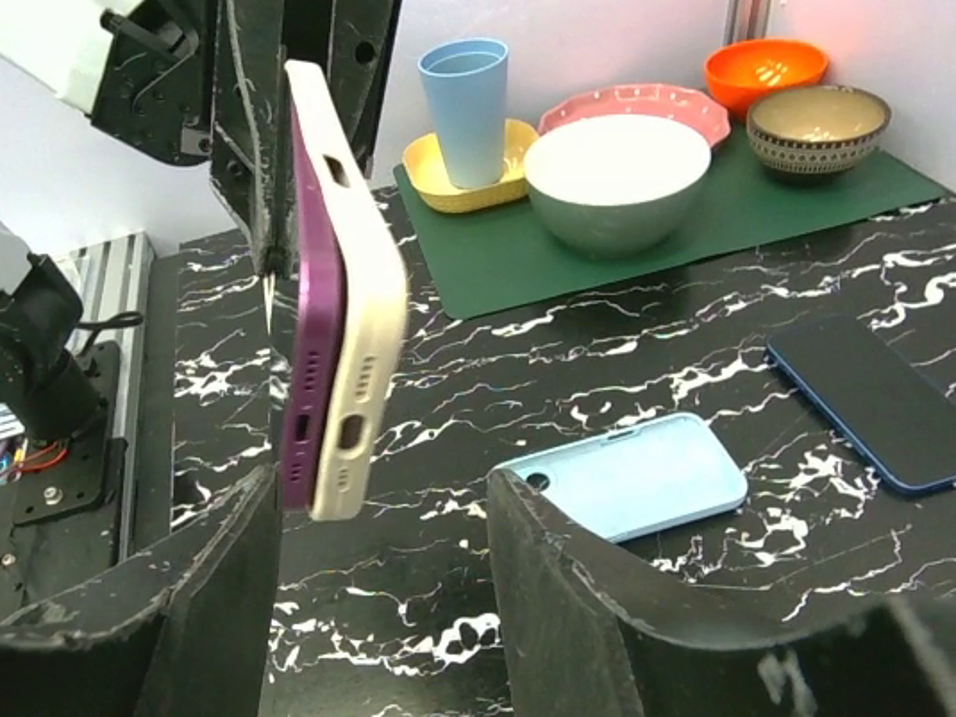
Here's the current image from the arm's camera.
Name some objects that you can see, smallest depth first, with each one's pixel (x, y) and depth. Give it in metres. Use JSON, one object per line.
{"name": "dark blue smartphone", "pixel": [897, 419], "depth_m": 0.443}
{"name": "light blue phone case", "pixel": [669, 471], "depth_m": 0.453}
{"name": "patterned brown bowl", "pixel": [812, 131], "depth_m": 0.621}
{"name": "green bowl", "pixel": [604, 186], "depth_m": 0.645}
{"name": "blue plastic cup", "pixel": [465, 81], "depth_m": 0.646}
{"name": "green placemat", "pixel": [503, 258], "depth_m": 0.652}
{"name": "orange bowl", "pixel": [738, 74], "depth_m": 0.742}
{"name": "pink plate", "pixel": [688, 106], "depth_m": 0.755}
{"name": "yellow tray", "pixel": [424, 163], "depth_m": 0.759}

